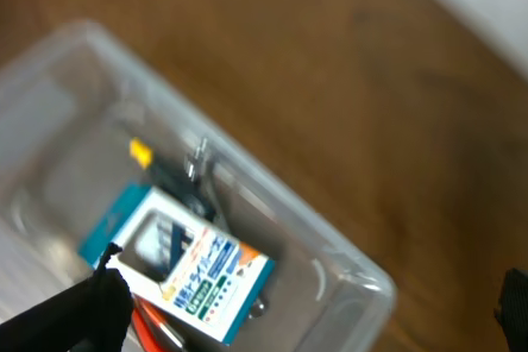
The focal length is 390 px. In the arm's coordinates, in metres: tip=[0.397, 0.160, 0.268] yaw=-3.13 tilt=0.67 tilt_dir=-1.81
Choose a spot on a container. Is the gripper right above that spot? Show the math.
Container: at (36, 167)
Where the gripper would land: (257, 260)
Gap right in the picture ≈ -0.201 m
Gap up in the picture ≈ 0.079 m
Picture right, in the arm's axes = (cos(yaw), sin(yaw)) = (cos(-3.13), sin(-3.13)) = (-1.000, -0.012)
Picture up, in the arm's axes = (-sin(yaw), cos(yaw)) = (0.012, -1.000)
Move = gap right × picture right + gap up × picture up = -0.201 × (-1.000, -0.012) + 0.079 × (0.012, -1.000) = (0.202, -0.077) m
New position = tip + move = (0.397, 0.160) + (0.202, -0.077) = (0.599, 0.083) m
Distance to move = √(0.202² + (-0.077)²) = 0.216 m
Lined up (within 0.02 m)? 0.216 ≥ 0.02, so no
